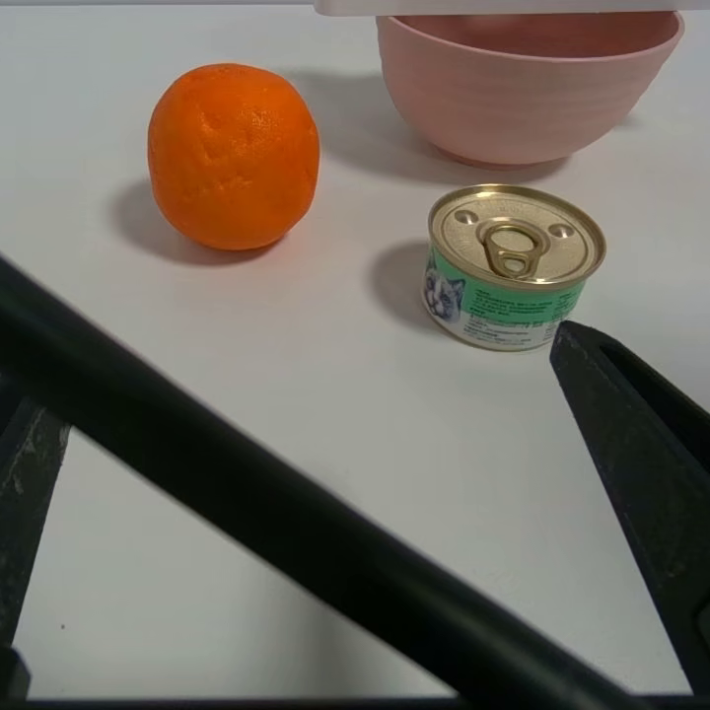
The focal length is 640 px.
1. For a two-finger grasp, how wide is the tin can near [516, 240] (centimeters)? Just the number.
5.6
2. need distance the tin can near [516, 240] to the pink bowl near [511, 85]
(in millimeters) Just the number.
84
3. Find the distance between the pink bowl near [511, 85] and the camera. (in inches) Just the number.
10.9
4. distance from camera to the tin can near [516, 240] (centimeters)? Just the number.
24.1
